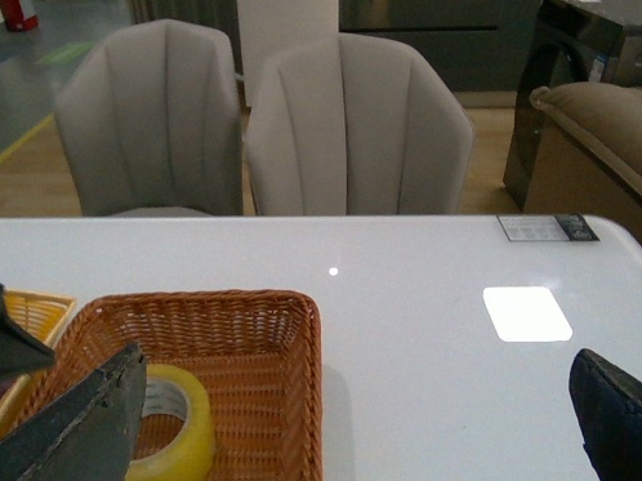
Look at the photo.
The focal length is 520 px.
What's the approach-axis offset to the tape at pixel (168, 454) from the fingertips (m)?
0.178 metres.
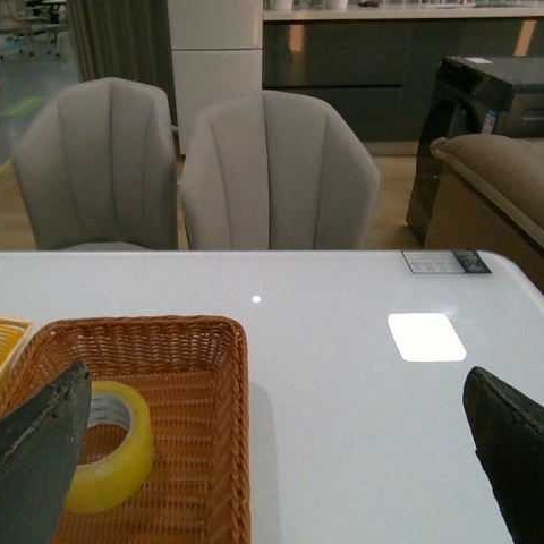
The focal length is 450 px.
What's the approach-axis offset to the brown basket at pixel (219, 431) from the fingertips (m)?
0.248 metres.
